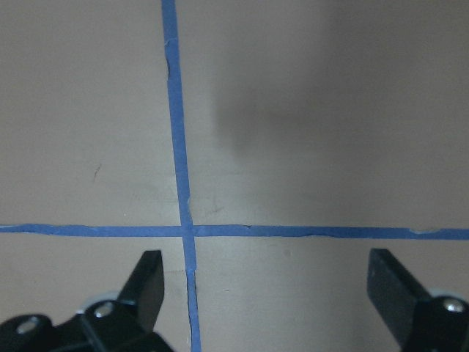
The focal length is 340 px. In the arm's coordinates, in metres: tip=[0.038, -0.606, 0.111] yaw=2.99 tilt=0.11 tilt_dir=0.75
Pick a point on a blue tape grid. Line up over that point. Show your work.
Blue tape grid: pixel (187, 231)
Going straight down, the gripper lands at: (268, 183)
Offset right in the image ≈ -0.066 m
Offset up in the image ≈ -0.043 m
Image right, in the arm's axes = (cos(yaw), sin(yaw)) = (cos(2.99), sin(2.99)) = (-0.989, 0.151)
Image up, in the arm's axes = (-sin(yaw), cos(yaw)) = (-0.151, -0.989)
Move = offset right × image right + offset up × image up = -0.066 × (-0.989, 0.151) + (-0.043) × (-0.151, -0.989) = (0.072, 0.033) m
New position = tip + move = (0.038, -0.606) + (0.072, 0.033) = (0.110, -0.573) m
Length of the move = √(0.072² + 0.033²) = 0.079 m
Lined up already (within 0.02 m)? 0.079 ≥ 0.02, so no
